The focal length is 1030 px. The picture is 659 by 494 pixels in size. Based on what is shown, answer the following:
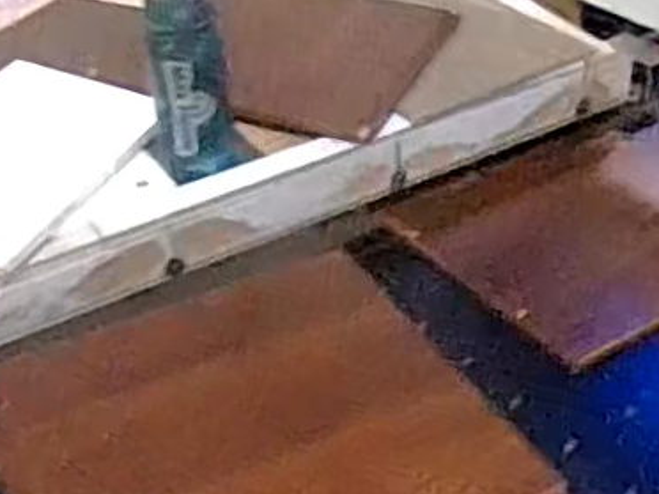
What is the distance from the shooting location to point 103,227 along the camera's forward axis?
112.9cm

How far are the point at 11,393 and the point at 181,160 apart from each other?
325 mm

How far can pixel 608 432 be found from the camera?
1007 millimetres

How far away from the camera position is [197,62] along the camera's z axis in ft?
3.72

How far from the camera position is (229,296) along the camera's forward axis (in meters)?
1.14

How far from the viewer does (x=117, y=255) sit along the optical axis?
1.13m

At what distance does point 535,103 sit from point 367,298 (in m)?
0.39

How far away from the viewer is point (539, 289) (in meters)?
1.21

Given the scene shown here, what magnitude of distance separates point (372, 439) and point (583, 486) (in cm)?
23.5

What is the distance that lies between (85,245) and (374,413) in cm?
41.1

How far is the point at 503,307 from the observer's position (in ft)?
3.84

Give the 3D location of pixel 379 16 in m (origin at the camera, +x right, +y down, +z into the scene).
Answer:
(0.072, -0.327, 1.484)

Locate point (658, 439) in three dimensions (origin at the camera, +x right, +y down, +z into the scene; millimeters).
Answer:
(323, 190, 998)

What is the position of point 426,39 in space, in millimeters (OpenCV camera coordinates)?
(136, -289, 1457)

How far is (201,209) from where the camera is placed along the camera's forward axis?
118.1 cm

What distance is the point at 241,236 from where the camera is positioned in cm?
120.0

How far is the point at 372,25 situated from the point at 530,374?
2.018ft

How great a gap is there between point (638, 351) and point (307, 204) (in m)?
0.42
